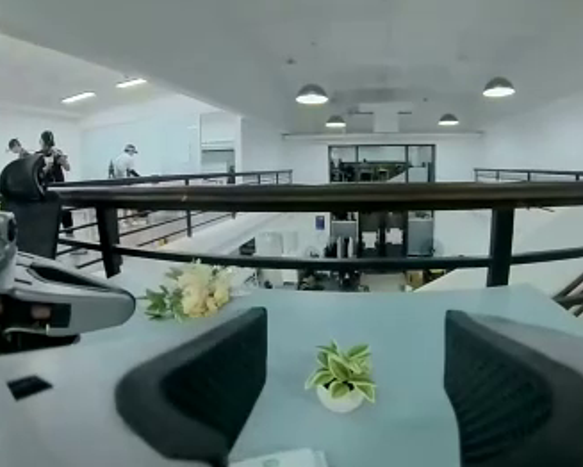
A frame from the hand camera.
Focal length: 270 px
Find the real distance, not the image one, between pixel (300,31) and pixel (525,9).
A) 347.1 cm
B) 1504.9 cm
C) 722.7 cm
A)
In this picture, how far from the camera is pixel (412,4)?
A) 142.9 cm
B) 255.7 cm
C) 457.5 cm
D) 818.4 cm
B)
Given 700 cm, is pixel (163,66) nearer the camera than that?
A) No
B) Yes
B)
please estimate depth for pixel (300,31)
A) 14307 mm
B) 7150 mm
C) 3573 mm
C)
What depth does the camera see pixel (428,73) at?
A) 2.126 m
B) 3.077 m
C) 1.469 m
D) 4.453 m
D)
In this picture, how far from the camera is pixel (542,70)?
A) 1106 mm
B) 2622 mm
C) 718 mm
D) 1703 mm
B)
